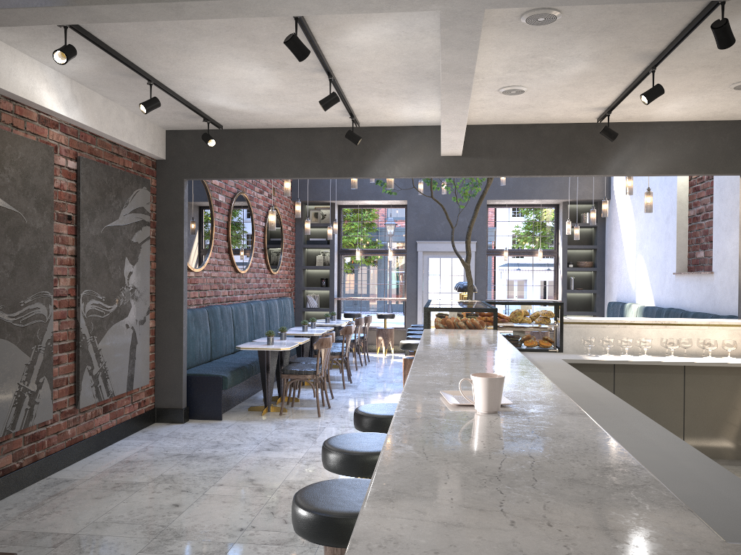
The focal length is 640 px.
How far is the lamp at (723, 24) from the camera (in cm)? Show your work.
Edges: (720, 2), (732, 45)
Actual span ≈ 23.3 cm
Span in the image = √((732 − 720)² + (45 − 2)²) = 45 px
Depth = focal length × actual span ÷ span in the image = 640 × 23.3 ÷ 45 = 331.4 cm
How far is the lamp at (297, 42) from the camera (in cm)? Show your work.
Edges: (294, 17), (308, 56)
Actual span ≈ 22.9 cm
Span in the image = √((308 − 294)² + (56 − 17)²) = 41 px
Depth = focal length × actual span ÷ span in the image = 640 × 22.9 ÷ 41 = 357.5 cm
